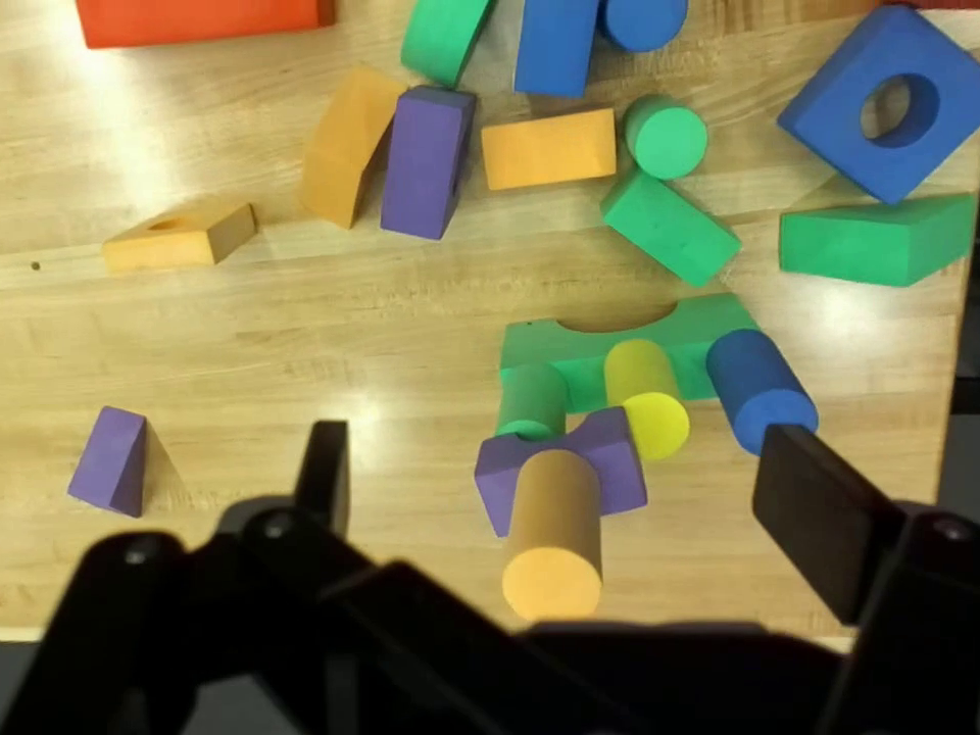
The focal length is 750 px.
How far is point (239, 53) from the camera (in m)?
0.479
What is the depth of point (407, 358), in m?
0.544
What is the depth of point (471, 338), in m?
0.530
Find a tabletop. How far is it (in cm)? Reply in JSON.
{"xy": [275, 338], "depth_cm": 55.6}
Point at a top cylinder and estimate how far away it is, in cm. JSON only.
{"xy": [556, 530], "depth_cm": 28.6}
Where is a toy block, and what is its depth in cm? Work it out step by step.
Position in the image: (551, 151)
Opposite edges: (483, 158), (615, 141)
Apparent size = sqrt((615 - 483)**2 + (158 - 141)**2) = 133 px
Physical size ~ 7.6 cm
Distance = focal length * physical size / apparent size = 750 * 7.6 / 133 = 42.9 cm
